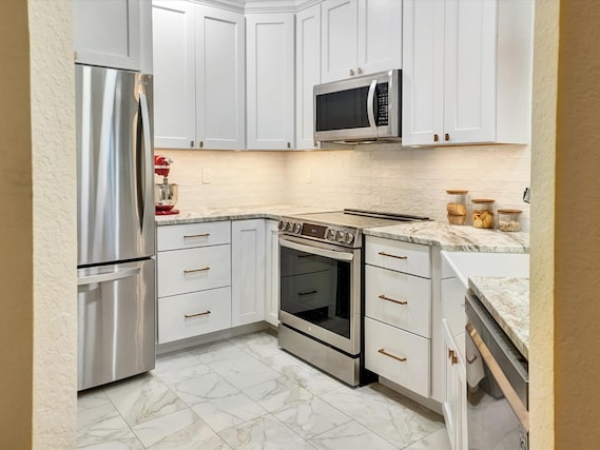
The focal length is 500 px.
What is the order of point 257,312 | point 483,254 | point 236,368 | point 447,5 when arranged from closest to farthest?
point 483,254
point 447,5
point 236,368
point 257,312

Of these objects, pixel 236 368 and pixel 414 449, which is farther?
pixel 236 368

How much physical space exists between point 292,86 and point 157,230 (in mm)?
1506

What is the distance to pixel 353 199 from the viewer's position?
373cm

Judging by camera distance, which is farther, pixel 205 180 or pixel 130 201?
pixel 205 180

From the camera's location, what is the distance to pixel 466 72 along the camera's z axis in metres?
2.59

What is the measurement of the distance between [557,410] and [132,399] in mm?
2458

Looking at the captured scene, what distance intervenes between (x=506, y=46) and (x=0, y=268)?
2490 millimetres

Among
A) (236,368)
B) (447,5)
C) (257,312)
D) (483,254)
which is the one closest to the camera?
(483,254)

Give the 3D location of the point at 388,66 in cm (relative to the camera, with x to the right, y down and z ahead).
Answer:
(53, -95, 298)

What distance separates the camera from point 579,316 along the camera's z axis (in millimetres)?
756

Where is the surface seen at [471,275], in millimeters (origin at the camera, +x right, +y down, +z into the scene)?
(587, 173, 1689)

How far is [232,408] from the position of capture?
262cm

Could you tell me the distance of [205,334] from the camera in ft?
11.6

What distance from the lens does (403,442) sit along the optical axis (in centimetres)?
227

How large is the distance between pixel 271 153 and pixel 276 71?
746 millimetres

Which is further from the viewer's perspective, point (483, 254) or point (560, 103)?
point (483, 254)

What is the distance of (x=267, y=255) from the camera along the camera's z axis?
3670 mm

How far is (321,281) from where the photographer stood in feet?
10.0

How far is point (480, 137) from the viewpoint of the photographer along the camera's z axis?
254 cm

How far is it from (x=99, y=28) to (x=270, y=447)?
7.66 feet

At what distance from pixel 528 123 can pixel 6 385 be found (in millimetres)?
2574

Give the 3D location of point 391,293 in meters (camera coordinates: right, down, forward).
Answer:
(0.49, 0.36, 2.64)
